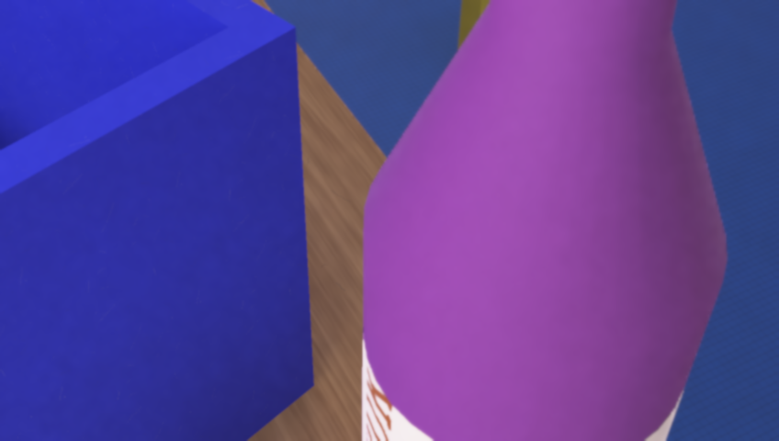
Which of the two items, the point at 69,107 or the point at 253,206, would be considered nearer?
the point at 253,206

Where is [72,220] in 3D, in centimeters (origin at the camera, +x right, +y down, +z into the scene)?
(-8.1, 0.0, 27.2)

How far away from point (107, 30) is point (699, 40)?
164.2cm

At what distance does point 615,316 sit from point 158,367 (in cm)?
18.2

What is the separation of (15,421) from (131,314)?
4.3 cm

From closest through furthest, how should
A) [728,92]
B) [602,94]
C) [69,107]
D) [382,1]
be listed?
1. [602,94]
2. [69,107]
3. [728,92]
4. [382,1]

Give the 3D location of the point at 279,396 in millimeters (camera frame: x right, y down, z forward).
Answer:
(-42, 67, 403)

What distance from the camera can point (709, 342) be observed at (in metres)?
1.38

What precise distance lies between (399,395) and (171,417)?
149 mm

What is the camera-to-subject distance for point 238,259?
0.34 m

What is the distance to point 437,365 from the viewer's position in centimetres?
20.9

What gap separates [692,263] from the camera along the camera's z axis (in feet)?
0.66

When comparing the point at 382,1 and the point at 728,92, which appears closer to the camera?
the point at 728,92

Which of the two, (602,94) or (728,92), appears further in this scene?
(728,92)

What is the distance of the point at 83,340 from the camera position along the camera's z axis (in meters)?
0.30

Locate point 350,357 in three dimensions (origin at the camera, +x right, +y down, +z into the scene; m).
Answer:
(-0.016, 0.056, 0.430)

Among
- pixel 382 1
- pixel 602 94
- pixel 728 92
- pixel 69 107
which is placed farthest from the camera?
pixel 382 1

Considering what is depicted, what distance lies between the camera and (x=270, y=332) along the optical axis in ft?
1.23

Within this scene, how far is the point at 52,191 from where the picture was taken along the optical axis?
262 mm

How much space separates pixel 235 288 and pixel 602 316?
174 millimetres

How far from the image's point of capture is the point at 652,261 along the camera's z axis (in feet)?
0.63

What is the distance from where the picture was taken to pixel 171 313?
32.4 centimetres

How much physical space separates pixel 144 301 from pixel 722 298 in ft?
4.05
